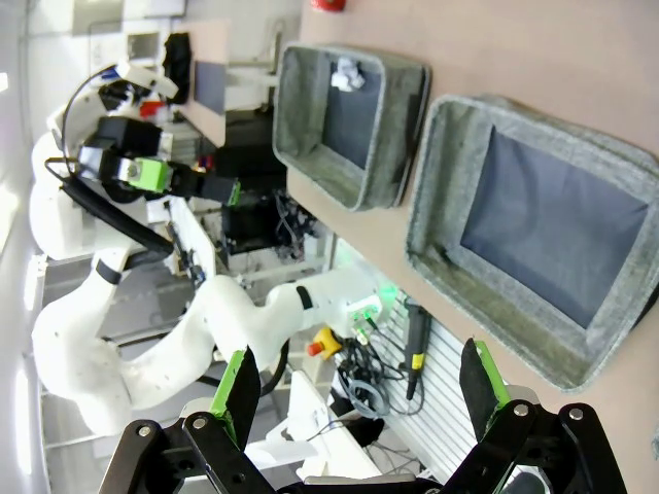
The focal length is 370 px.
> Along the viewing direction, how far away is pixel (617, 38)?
24.3 cm
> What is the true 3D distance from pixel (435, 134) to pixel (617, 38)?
23.7 cm
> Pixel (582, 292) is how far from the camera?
34.4 cm
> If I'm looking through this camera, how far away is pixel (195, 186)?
35.9 cm
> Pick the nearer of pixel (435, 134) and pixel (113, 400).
pixel (435, 134)
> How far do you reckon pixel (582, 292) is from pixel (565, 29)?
28.4 cm
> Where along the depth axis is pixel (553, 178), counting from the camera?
35.0 cm
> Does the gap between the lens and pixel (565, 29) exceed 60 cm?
no
